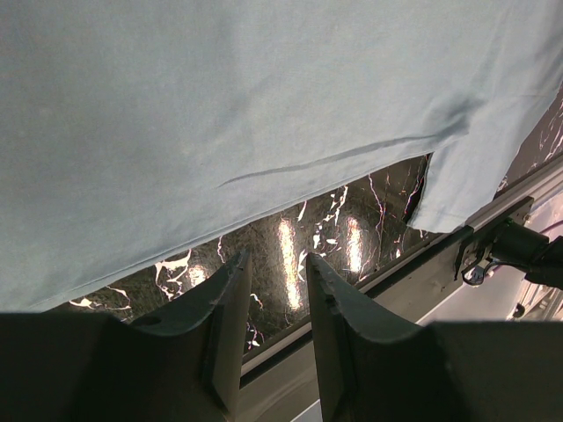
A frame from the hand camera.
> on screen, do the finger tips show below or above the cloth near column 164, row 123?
The finger tips appear below the cloth near column 164, row 123 in the picture.
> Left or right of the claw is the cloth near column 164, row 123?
Left for the cloth near column 164, row 123.
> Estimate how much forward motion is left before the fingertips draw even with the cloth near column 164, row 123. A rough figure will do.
7 cm along the approach axis.
